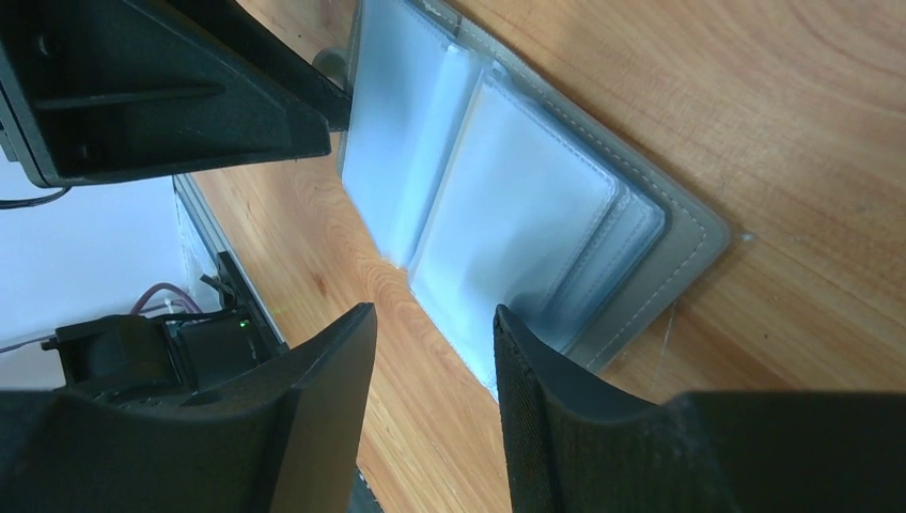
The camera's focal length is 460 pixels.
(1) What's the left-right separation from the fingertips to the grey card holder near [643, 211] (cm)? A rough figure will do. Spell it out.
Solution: right five centimetres
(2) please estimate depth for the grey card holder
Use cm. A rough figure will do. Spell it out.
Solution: eleven centimetres
